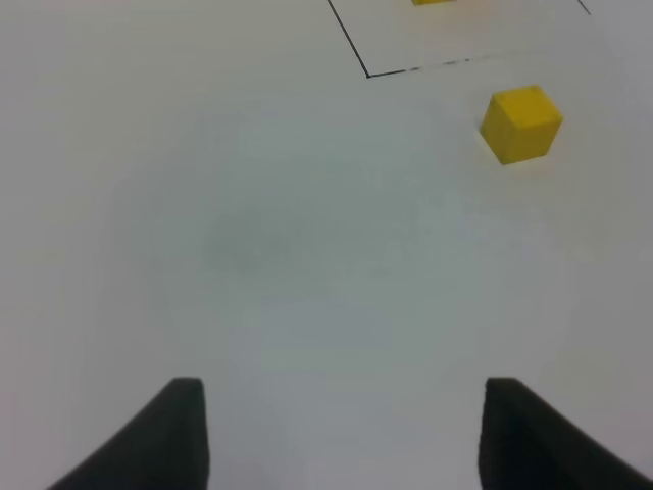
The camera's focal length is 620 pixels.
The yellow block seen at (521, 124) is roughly 6.0 cm across.
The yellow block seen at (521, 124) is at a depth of 45.0 cm.
